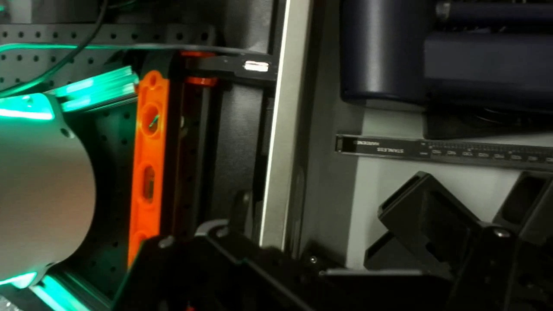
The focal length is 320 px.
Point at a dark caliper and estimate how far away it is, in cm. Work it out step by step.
Location: (445, 151)
Endpoints: (443, 162), (445, 140)
Size in the image = √((445 − 443)² + (162 − 140)²) = 22 px
Actual size ≈ 1.7 cm
Distance from the camera = focal length × actual size ÷ size in the image = 320 × 1.7 ÷ 22 = 24.7 cm
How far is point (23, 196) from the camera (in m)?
0.238
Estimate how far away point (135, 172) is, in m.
0.277
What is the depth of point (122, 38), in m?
0.301
